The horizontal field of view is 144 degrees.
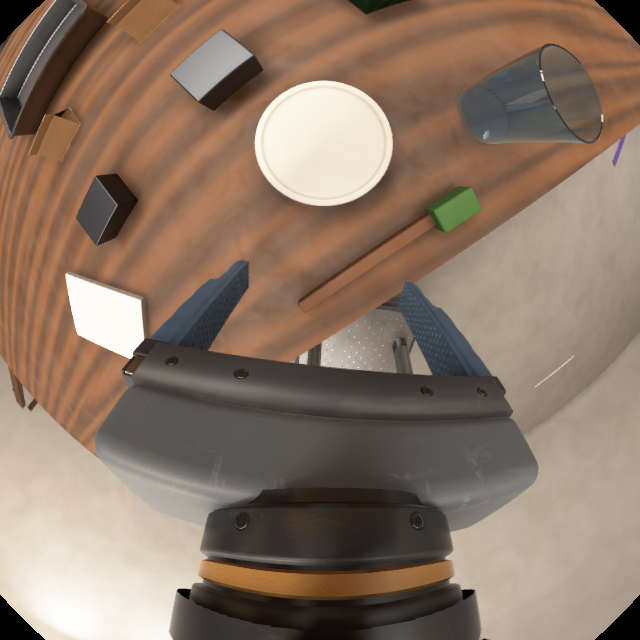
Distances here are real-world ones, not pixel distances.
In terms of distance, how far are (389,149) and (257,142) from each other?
9.9 cm

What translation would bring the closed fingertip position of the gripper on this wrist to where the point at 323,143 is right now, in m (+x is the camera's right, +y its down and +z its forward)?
(-0.003, -0.101, -0.049)

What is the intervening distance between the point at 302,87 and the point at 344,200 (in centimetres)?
9.8

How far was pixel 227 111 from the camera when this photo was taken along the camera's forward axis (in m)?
0.16

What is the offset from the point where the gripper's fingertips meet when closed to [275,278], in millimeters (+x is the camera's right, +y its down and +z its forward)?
(-49, -11, 41)

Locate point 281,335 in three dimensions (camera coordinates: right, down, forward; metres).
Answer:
(-0.043, 0.017, 0.280)

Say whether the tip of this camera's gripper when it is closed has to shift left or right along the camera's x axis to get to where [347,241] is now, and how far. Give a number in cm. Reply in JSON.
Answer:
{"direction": "right", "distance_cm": 2.0}

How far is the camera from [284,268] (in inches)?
9.51

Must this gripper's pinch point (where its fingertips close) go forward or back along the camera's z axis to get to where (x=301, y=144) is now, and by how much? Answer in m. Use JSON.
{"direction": "back", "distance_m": 0.049}

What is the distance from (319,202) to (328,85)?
0.317 feet

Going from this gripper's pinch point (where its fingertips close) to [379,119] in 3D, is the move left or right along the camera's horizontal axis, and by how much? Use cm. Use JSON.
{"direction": "right", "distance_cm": 3.9}

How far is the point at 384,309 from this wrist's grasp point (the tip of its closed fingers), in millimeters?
870

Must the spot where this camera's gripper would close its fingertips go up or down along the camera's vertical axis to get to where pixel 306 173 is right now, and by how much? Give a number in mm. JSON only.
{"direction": "up", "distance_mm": 80}

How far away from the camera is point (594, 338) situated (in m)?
1.33

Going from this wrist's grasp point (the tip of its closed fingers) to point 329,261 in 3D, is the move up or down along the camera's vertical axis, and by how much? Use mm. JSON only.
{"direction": "up", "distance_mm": 26}

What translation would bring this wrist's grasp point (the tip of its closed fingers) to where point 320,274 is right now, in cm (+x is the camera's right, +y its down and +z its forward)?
(-0.5, -1.4, 3.8)

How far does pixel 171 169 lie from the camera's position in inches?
7.40

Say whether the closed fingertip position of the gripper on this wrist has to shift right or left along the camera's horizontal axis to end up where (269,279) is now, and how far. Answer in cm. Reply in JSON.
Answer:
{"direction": "left", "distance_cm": 5.5}

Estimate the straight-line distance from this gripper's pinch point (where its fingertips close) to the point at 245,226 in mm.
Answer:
96

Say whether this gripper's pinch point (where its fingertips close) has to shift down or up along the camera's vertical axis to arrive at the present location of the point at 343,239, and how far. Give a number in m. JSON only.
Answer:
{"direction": "up", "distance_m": 0.044}
